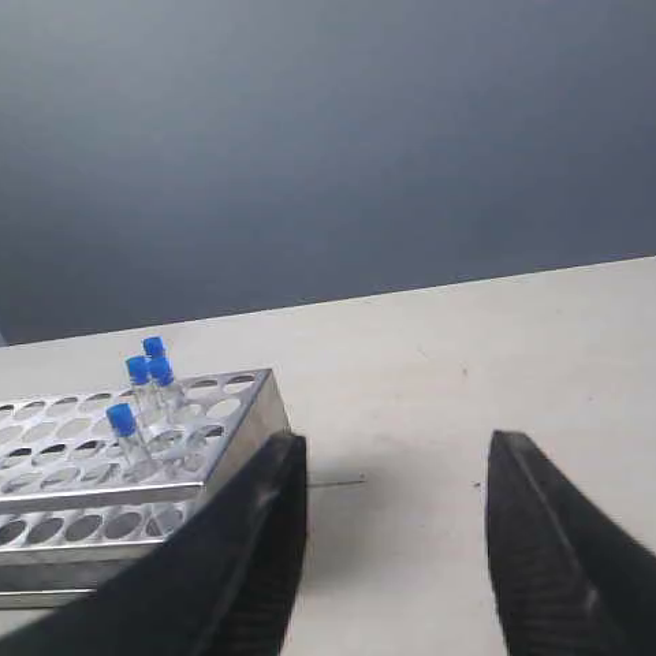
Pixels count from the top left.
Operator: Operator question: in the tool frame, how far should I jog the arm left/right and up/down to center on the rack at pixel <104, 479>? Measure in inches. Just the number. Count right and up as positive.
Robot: -6.2, -5.9
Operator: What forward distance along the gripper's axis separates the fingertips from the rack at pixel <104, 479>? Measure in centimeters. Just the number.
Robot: 21.3
